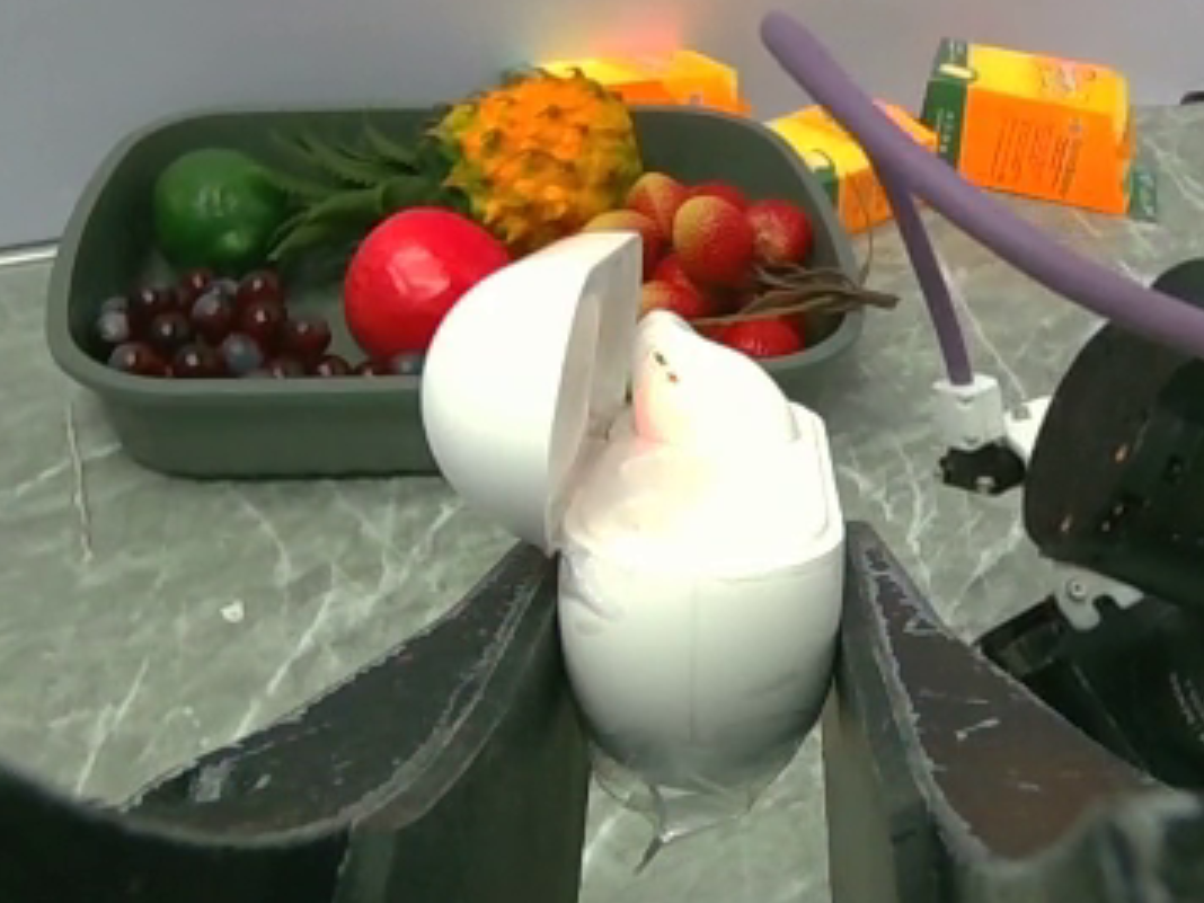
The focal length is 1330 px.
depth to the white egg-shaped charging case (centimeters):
13
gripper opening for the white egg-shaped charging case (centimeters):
5
